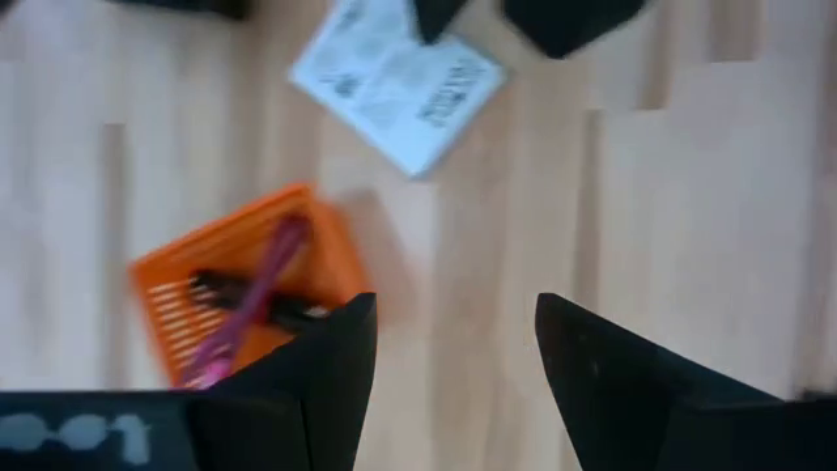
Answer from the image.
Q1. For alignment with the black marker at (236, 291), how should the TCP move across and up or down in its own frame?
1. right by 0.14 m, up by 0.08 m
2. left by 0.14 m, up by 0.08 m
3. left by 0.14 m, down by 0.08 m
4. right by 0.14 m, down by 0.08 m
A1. 3

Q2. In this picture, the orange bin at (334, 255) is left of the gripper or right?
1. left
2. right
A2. 1

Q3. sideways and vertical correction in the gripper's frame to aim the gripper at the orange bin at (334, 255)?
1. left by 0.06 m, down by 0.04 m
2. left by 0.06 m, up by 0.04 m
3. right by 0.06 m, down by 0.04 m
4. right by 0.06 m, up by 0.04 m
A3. 1

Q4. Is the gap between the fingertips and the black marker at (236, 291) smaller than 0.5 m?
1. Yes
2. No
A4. 1

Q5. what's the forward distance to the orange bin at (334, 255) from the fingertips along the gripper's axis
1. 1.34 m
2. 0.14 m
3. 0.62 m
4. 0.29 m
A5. 2

